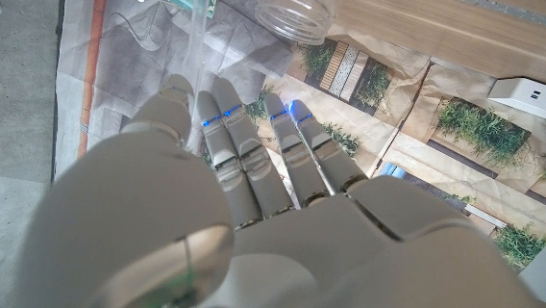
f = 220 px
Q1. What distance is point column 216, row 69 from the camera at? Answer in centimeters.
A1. 68.4 centimeters

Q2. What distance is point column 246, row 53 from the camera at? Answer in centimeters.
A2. 65.5 centimeters

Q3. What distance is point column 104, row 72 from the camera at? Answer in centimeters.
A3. 74.7 centimeters

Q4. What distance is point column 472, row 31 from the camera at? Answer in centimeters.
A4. 36.3 centimeters

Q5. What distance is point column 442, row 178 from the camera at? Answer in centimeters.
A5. 57.2 centimeters

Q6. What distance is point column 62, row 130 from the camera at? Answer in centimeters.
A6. 83.6 centimeters

